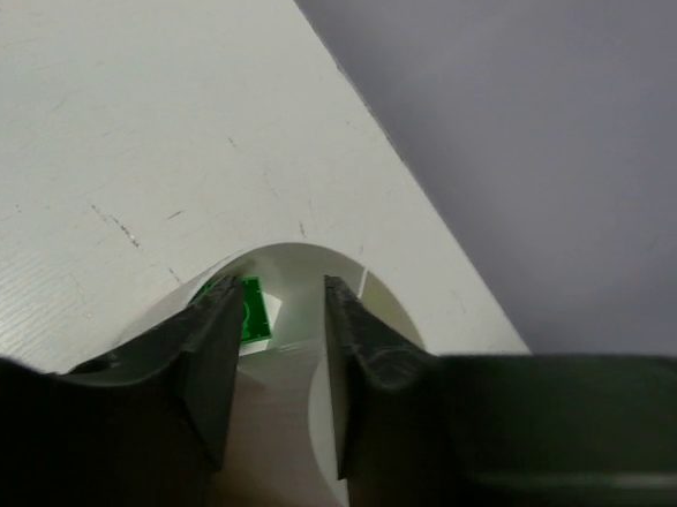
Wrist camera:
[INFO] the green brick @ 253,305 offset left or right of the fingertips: 1.8 cm to the left.
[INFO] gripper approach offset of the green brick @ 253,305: 3.3 cm.
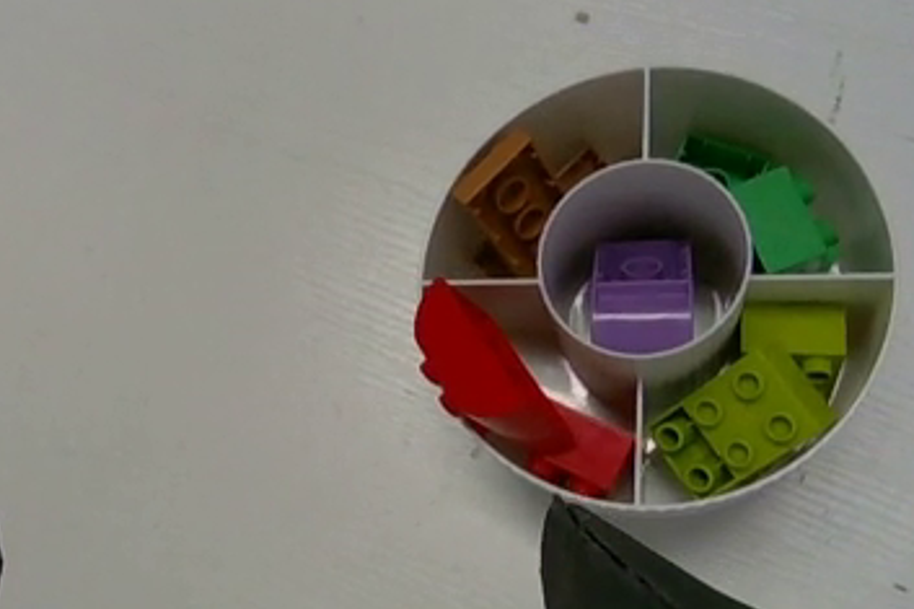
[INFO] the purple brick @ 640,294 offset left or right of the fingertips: 11.2 cm to the right.
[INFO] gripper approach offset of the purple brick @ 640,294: 15.5 cm.
